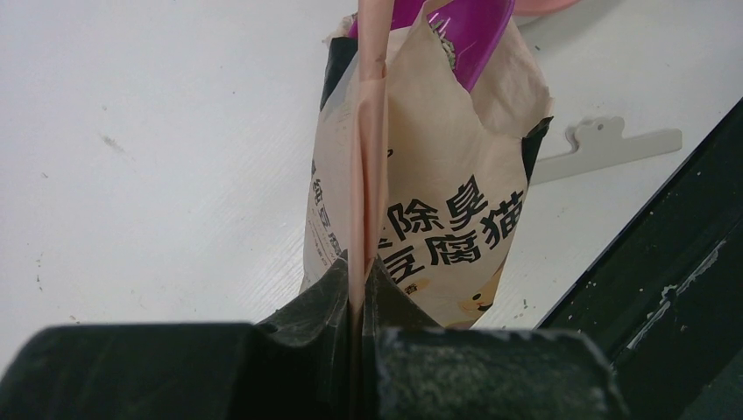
From the camera's view, if the gripper moved a little rightward, would the space between it and the purple scoop at (x=468, y=22) get larger or smaller? smaller
From the wrist camera's view, which side of the purple scoop at (x=468, y=22) faces away from the gripper: right or left? right
